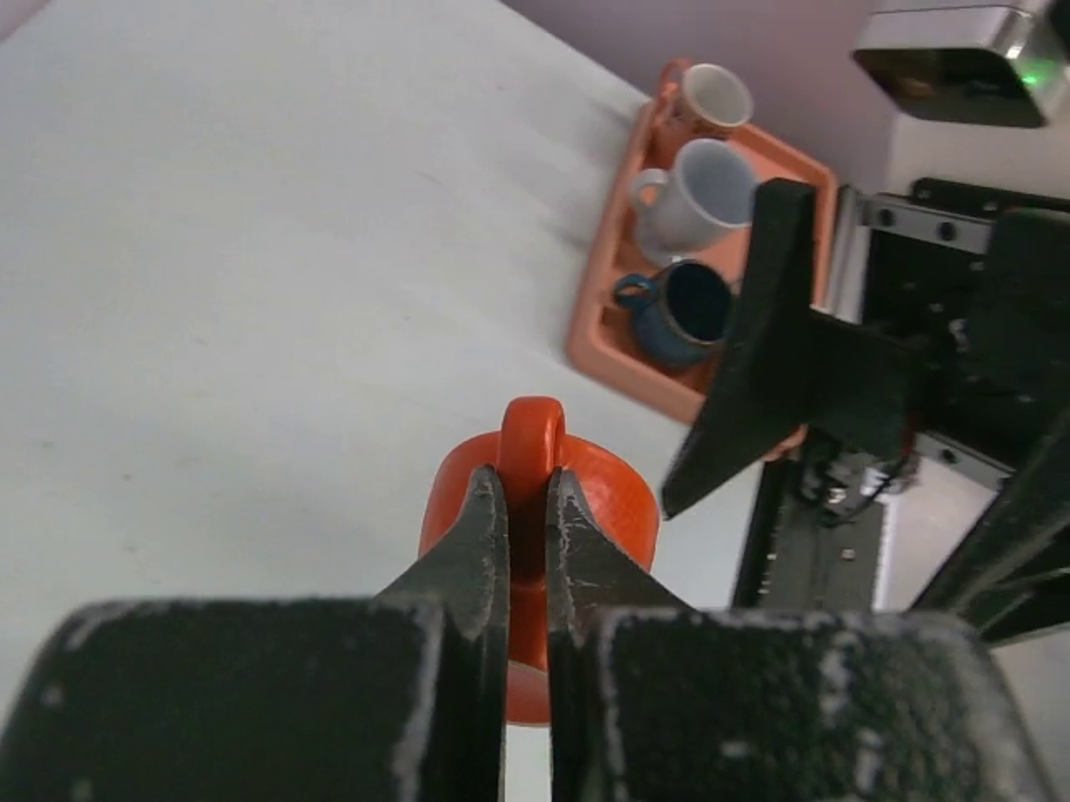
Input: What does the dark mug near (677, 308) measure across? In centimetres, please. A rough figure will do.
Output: 9
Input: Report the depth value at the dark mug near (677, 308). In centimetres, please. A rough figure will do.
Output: 55
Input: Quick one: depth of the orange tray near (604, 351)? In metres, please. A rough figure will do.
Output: 0.55
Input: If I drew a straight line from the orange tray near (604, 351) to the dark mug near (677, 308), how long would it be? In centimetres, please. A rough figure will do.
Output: 7
